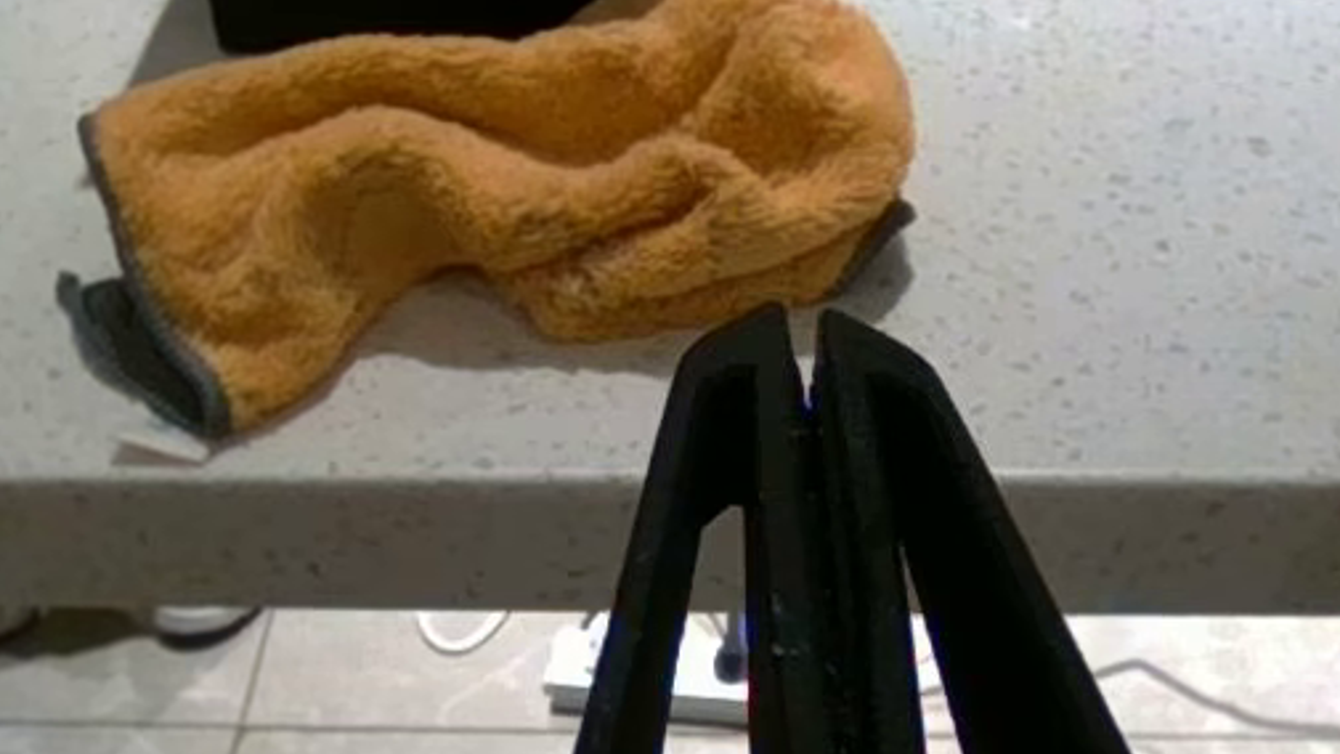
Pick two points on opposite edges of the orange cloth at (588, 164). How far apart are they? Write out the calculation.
True size ~ 18.2 cm
Opposite edges: (67, 292), (905, 87)
Size in the image = sqrt((905 - 67)**2 + (292 - 87)**2) = 863 px
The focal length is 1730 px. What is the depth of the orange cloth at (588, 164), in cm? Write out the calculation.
Depth = focal length * true size / size in the image = 1730 * 18.2 / 863 = 36.5 cm
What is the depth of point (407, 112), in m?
0.36
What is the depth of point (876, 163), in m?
0.36
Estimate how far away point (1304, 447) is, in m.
0.33
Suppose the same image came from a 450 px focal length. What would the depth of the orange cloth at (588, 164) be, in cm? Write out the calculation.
Depth = focal length * true size / size in the image = 450 * 18.2 / 863 = 9.5 cm
